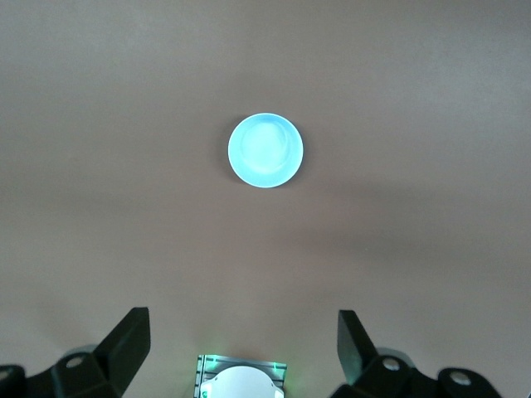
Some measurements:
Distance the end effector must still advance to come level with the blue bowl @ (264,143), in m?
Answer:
0.402 m
